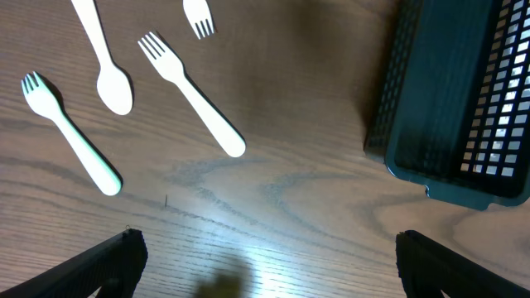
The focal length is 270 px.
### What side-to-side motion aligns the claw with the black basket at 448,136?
Right 20.5 centimeters

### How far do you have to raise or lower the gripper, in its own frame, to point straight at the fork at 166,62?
Up 2.9 centimeters

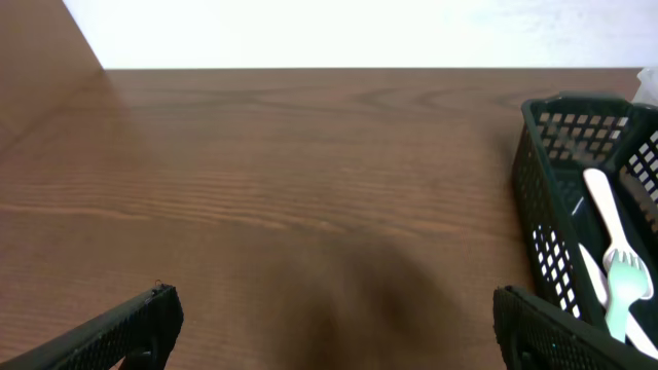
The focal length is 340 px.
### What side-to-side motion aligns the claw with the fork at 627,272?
Right 24.6 centimeters

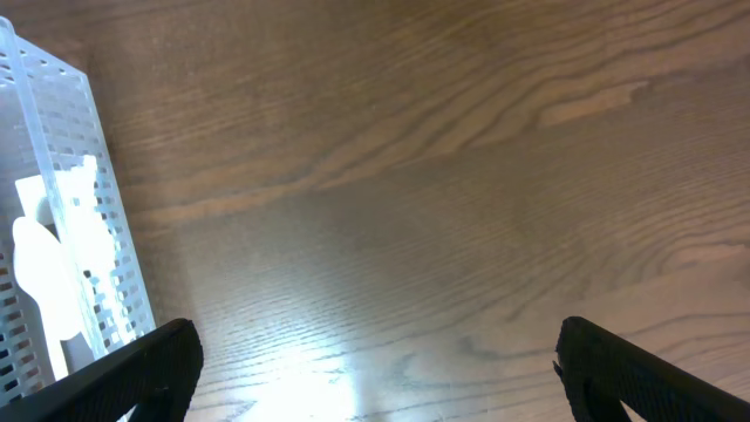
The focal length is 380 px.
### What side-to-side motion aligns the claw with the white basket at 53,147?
Left 23.7 centimeters

